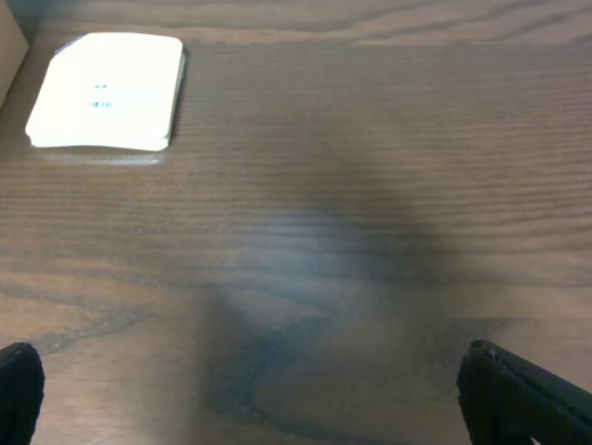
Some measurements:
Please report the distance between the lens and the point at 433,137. roughly 24.9 centimeters
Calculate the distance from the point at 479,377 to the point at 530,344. roughly 12.2 centimeters
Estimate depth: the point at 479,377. roughly 9.2 centimeters
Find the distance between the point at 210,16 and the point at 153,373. roughly 23.6 centimeters
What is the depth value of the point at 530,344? roughly 19.6 centimeters
